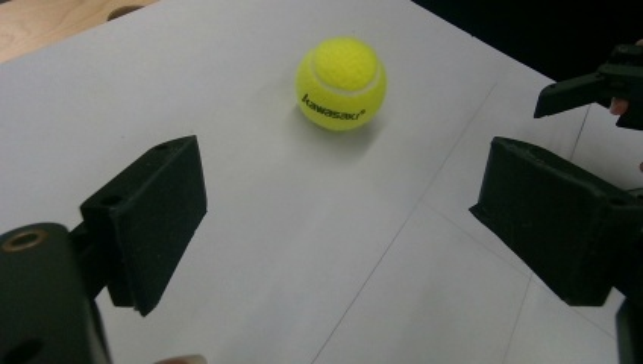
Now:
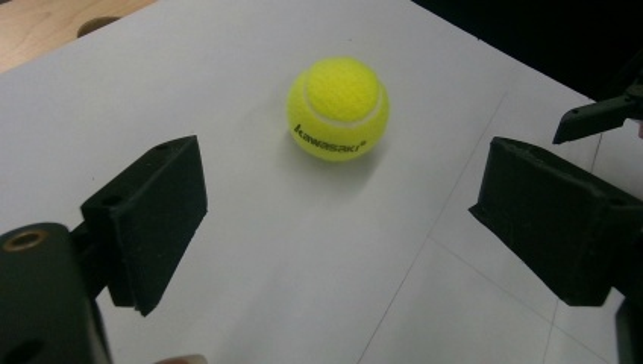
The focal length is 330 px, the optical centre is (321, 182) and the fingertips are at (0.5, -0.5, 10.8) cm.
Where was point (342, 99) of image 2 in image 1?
[345, 70]
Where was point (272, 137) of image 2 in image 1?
[281, 111]
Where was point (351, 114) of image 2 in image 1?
[352, 84]
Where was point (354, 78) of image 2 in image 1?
[355, 52]
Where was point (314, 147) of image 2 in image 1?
[319, 115]
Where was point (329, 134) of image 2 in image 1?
[333, 101]
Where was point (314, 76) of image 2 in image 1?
[321, 51]
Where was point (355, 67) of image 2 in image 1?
[357, 44]
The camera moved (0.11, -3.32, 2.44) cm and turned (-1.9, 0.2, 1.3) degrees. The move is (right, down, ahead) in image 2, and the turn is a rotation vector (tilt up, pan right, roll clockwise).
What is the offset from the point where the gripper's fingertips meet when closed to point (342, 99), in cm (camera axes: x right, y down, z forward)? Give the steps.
Same point in image 1: (345, 70)
Lens distortion: small
Corrected for the turn = (345, 70) rotated by (1.9, -0.2, -1.3) degrees = (341, 57)
Disparity in y = 57 - 99 = -42 px
Pixels from centre = 57 - 182 = -125 px
Depth = (focal length · move down - pixels from centre · move ahead) / disparity = (330 · (-3.32) - (-125) · 2.44) / (-42) = (-1095.6 - (-305)) / (-42) = -790.6 / (-42) = 18.8 cm
Right of the camera = (x - centre x) · depth / focal length = (342 - 321) · 18.8 / 330 = 1.2 cm
Down from the camera = (y - centre y) · depth / focal length = (99 - 182) · 18.8 / 330 = -4.7 cm
Offset = (right, down, depth) - fingertips = (1.2, -4.7, 18.8) - (0.5, -0.5, 10.8) = (0.7, -4.2, 8.0) cm
Between the fingers? no
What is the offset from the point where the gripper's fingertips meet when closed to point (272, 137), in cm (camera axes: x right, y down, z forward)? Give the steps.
Same point in image 1: (281, 111)
Lens distortion: small
Corrected for the turn = (281, 111) rotated by (1.9, -0.2, -1.3) degrees = (278, 100)
Disparity in y = 100 - 137 = -37 px
Pixels from centre = 100 - 182 = -82 px
Depth = (focal length · move down - pixels from centre · move ahead) / disparity = (330 · (-3.32) - (-82) · 2.44) / (-37) = (-1095.6 - (-200.08)) / (-37) = -895.52 / (-37) = 24.2 cm
Right of the camera = (x - centre x) · depth / focal length = (272 - 321) · 24.2 / 330 = -3.6 cm
Down from the camera = (y - centre y) · depth / focal length = (137 - 182) · 24.2 / 330 = -3.3 cm
Offset = (right, down, depth) - fingertips = (-3.6, -3.3, 24.2) - (0.5, -0.5, 10.8) = (-4.1, -2.8, 13.4) cm
Between the fingers? no
